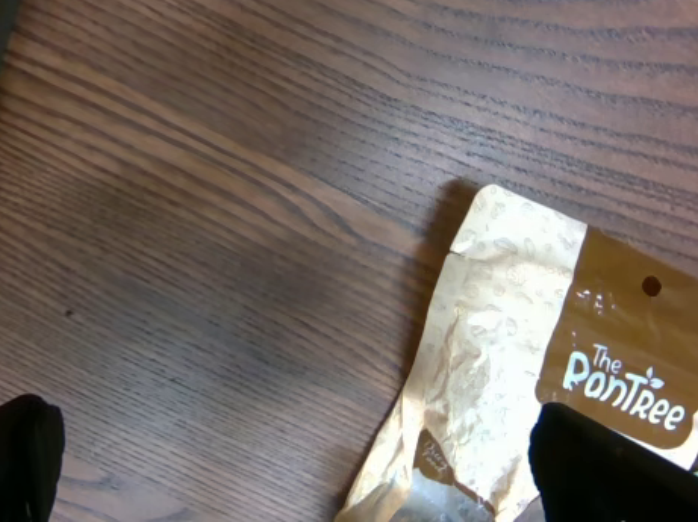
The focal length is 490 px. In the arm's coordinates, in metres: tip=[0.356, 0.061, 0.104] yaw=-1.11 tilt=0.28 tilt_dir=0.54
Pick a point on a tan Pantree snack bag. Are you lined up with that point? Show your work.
Tan Pantree snack bag: at (570, 323)
Going straight down, the gripper lands at: (295, 283)
Error right in the image ≈ 0.099 m
Error up in the image ≈ -0.005 m
Image right, in the arm's axes = (cos(yaw), sin(yaw)) = (cos(-1.11), sin(-1.11)) = (0.445, -0.896)
Image up, in the arm's axes = (-sin(yaw), cos(yaw)) = (0.896, 0.445)
Move = error right × image right + error up × image up = 0.099 × (0.445, -0.896) + (-0.005) × (0.896, 0.445) = (0.040, -0.091) m
Target = tip + move = (0.356, 0.061) + (0.040, -0.091) = (0.396, -0.030) m
Length of the move = √(0.040² + (-0.091)²) = 0.099 m
Lined up (within 0.02 m)? 0.099 ≥ 0.02, so no
